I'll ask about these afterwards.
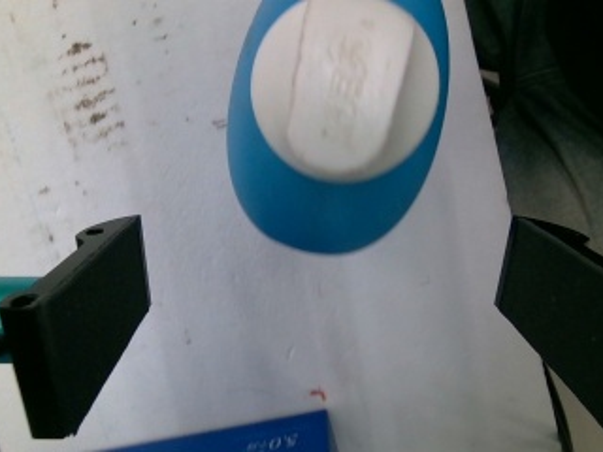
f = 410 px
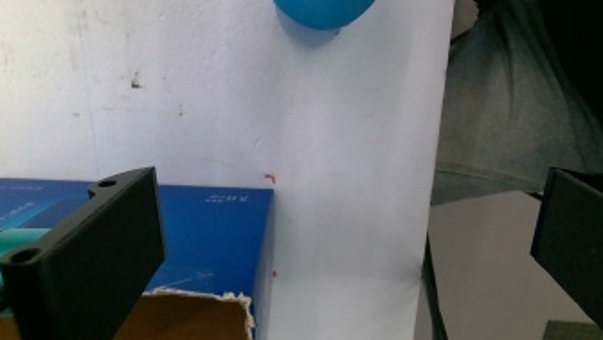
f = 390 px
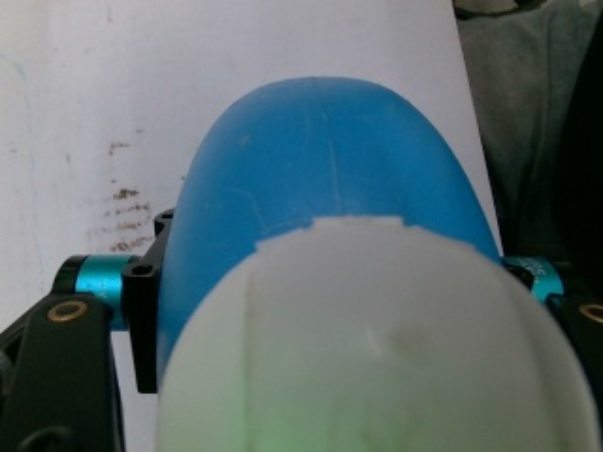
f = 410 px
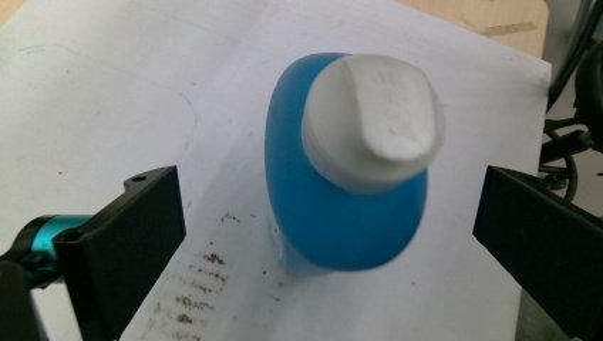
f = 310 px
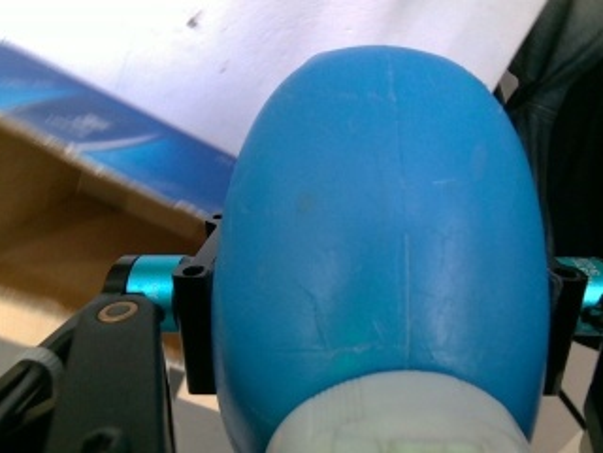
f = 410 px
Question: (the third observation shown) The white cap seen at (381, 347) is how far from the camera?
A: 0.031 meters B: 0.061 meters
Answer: B

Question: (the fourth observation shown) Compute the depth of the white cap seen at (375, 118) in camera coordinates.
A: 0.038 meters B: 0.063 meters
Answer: B

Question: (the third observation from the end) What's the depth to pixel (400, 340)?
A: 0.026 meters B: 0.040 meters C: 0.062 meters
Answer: C

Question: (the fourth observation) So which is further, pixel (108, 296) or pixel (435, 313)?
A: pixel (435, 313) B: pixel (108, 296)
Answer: A

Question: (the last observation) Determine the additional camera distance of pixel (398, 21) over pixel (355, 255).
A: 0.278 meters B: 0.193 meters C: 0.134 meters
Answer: A

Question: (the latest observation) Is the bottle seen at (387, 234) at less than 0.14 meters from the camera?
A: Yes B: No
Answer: A

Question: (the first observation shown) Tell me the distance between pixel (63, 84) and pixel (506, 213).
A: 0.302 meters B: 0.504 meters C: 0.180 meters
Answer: A

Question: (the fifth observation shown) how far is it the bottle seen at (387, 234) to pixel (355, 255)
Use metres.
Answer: 0.006 meters

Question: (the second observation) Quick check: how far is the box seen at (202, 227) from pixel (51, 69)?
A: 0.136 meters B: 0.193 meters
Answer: B

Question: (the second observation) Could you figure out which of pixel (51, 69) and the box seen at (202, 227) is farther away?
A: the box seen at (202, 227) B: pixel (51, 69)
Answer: B

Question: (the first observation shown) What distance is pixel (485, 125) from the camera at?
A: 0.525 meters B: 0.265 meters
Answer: B

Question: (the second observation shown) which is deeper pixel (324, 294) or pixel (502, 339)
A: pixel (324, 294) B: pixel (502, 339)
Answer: B

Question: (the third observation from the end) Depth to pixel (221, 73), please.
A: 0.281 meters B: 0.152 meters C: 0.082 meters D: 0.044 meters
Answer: A

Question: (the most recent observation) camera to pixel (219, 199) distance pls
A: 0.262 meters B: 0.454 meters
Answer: A

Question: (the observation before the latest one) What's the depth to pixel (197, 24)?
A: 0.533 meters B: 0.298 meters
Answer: B

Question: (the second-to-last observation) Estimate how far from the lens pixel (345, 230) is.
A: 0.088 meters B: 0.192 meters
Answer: A

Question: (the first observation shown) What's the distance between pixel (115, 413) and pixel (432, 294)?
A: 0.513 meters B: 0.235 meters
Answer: B

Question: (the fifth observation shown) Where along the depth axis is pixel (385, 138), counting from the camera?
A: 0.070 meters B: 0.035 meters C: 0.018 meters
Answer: A

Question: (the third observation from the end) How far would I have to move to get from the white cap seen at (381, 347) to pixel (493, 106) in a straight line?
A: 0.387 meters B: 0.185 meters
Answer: A

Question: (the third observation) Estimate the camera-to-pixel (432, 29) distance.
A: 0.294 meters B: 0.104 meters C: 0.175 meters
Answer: A

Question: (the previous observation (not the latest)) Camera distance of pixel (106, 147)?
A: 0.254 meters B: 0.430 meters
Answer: A

